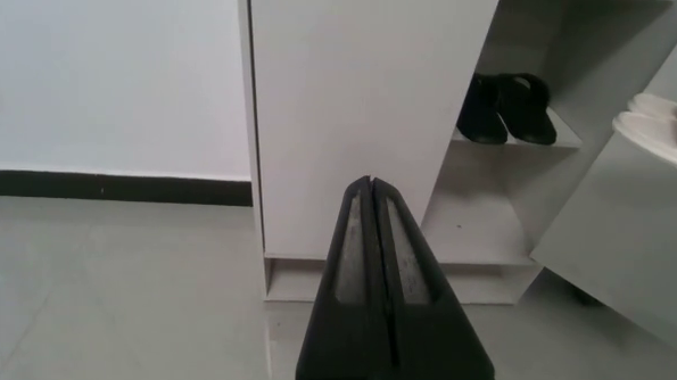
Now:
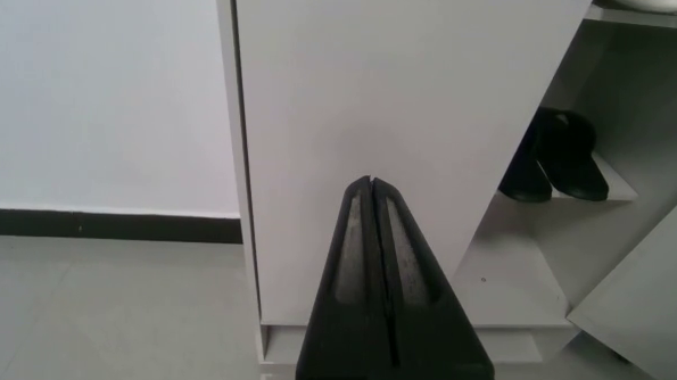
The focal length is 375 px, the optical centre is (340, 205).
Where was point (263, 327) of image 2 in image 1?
[267, 261]
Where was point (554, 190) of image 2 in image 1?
[510, 135]
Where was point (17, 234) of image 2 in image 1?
[46, 197]
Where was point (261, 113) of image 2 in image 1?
[269, 52]
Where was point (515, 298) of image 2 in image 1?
[486, 241]
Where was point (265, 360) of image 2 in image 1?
[268, 296]
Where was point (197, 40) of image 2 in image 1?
[210, 15]
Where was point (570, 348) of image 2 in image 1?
[536, 287]
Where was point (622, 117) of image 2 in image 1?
[571, 79]
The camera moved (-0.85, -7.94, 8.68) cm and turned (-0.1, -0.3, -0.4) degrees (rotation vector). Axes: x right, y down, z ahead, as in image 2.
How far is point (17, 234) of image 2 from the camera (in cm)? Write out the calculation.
In image 1: (46, 197)
Lens distortion: small
With the camera's turn undone = (46, 197) rotated by (0.1, 0.3, 0.4) degrees = (49, 194)
Parallax in y = 194 - 234 = -40 px
Pixels from centre = 194 - 205 = -11 px
Depth = (focal length × move down - pixels from centre × move ahead) / parallax = (375 × (-7.94) - (-11) × 8.68) / (-40) = (-2977.5 - (-95.48)) / (-40) = -2882.02 / (-40) = 72.1 cm
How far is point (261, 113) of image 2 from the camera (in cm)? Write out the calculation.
In image 1: (269, 52)
Lens distortion: small
With the camera's turn undone = (269, 52) rotated by (0.1, 0.3, 0.4) degrees = (272, 51)
Parallax in y = 51 - 113 = -62 px
Pixels from centre = 51 - 205 = -154 px
Depth = (focal length × move down - pixels from centre × move ahead) / parallax = (375 × (-7.94) - (-154) × 8.68) / (-62) = (-2977.5 - (-1336.72)) / (-62) = -1640.78 / (-62) = 26.5 cm
